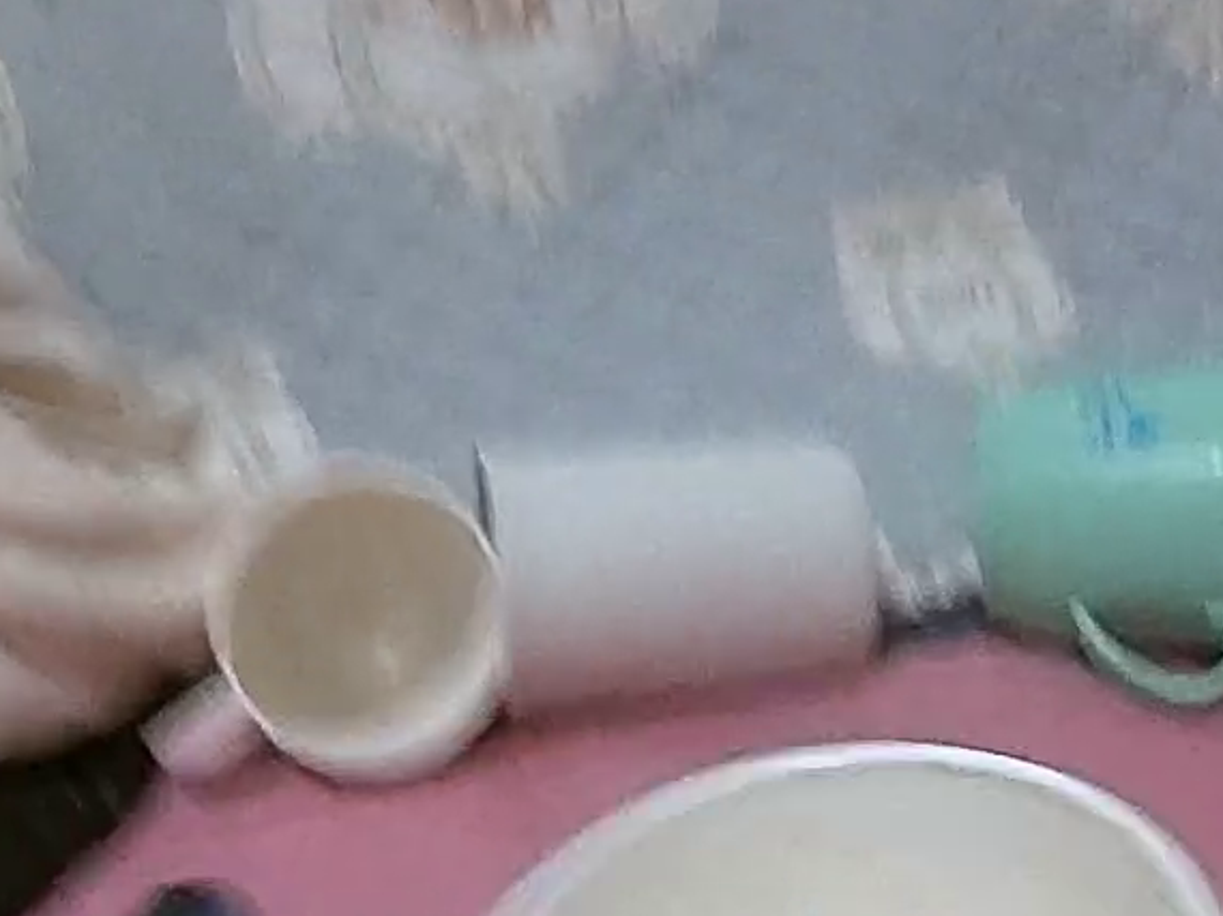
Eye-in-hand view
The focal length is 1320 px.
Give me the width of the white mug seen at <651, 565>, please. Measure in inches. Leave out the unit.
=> 2.7
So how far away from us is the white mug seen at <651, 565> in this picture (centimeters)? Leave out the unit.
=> 36.4
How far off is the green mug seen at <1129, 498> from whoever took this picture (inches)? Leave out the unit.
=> 14.7
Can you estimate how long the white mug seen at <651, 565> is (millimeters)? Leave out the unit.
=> 107
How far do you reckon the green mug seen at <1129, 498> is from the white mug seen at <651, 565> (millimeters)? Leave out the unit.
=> 139
